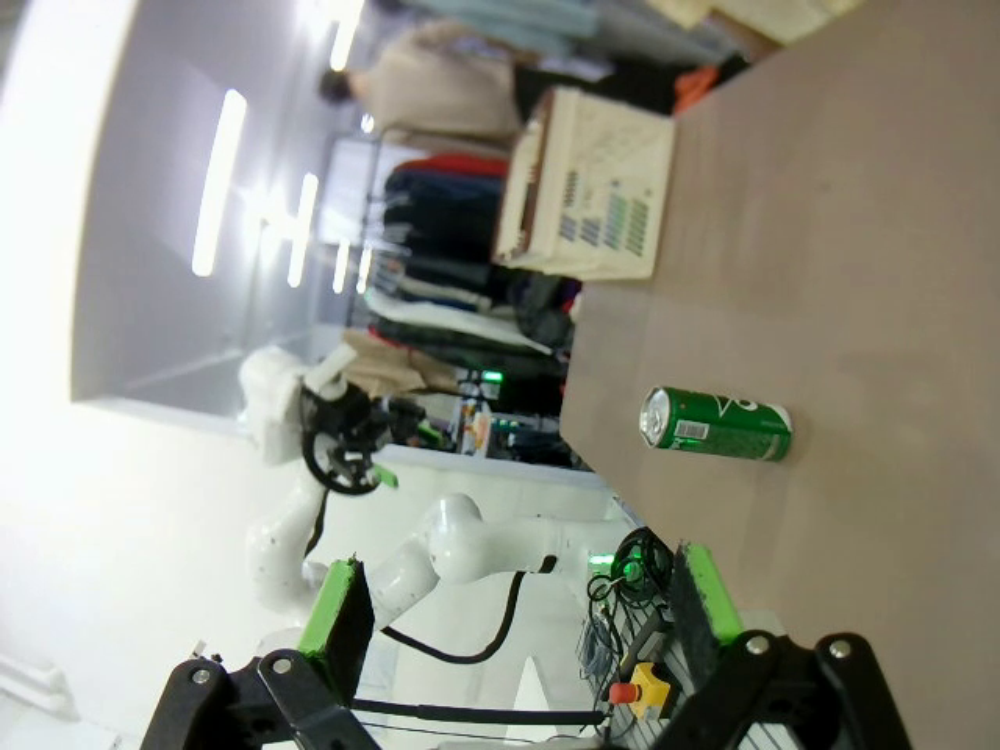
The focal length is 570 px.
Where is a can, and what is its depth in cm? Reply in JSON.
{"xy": [717, 424], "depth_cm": 43.6}
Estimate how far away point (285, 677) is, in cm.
8.9
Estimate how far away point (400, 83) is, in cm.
225.9
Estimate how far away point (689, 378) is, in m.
0.660
